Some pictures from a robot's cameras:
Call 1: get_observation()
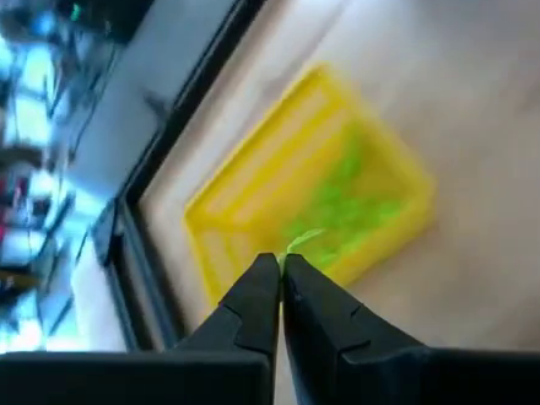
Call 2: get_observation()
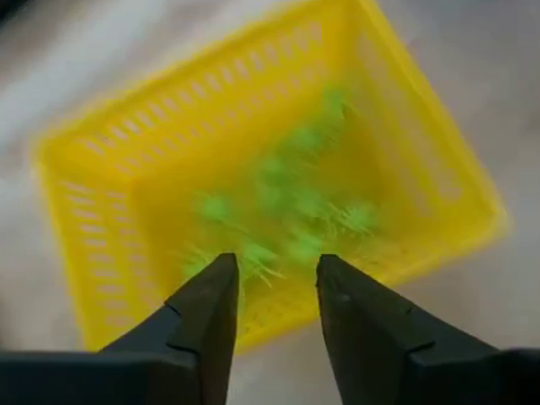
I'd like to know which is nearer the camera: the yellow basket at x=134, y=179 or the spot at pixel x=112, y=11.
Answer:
the yellow basket at x=134, y=179
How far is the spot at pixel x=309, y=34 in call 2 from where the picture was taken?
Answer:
16.5 cm
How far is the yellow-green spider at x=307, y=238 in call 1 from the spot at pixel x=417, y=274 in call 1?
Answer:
8.0 cm
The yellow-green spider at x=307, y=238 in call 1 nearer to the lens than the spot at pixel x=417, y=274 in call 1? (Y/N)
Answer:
N
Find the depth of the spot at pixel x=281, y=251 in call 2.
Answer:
19.5 cm
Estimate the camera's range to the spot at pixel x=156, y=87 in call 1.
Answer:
212.0 cm
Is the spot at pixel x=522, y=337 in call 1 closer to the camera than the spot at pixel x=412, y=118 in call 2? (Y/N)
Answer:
N
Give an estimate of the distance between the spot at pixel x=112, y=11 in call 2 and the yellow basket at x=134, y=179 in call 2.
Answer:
11.8 cm
